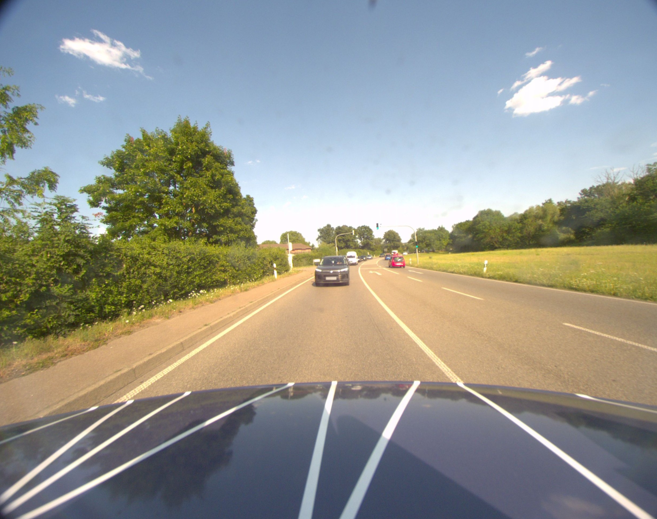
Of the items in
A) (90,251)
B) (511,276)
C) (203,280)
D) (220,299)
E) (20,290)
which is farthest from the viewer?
(511,276)

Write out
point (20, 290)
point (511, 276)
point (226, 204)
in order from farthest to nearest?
point (226, 204)
point (511, 276)
point (20, 290)

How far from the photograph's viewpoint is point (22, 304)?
4382mm

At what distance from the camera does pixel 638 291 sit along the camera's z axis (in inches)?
280

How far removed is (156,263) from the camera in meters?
8.05

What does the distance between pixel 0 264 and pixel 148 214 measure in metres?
11.5

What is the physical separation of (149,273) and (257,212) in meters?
19.5

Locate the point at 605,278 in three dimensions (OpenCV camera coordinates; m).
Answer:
(12.03, 0.82, 10.24)

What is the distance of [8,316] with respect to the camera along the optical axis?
4.23 m

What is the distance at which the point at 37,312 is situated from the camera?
4657 millimetres

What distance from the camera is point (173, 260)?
833 cm

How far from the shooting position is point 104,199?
14371mm

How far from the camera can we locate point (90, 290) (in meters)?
5.64

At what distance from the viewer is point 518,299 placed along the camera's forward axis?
8.27 m

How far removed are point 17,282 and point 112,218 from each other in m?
11.9

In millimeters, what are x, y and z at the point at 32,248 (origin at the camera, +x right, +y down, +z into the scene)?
(-6193, -231, 5288)

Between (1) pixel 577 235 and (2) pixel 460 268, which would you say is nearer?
(2) pixel 460 268

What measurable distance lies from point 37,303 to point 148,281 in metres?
2.81

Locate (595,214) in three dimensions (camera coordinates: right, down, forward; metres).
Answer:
(59.92, -10.00, 53.00)

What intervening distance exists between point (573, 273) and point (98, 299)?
60.7 ft

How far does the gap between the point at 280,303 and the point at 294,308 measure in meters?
1.21

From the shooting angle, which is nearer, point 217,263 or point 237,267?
point 217,263
